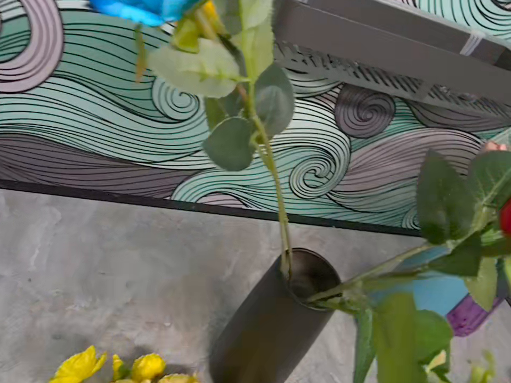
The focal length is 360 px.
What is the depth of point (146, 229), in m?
0.61
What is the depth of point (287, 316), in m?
0.35
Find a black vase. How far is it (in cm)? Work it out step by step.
Position in the image: (268, 335)
Edges: (242, 304), (307, 352)
Size in pixels = √((307 − 242)² + (352 − 304)²) = 81 px
Actual size ≈ 8.3 cm
Depth = focal length × actual size ÷ size in pixels = 360 × 8.3 ÷ 81 = 36.9 cm
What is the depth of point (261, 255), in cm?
64.5
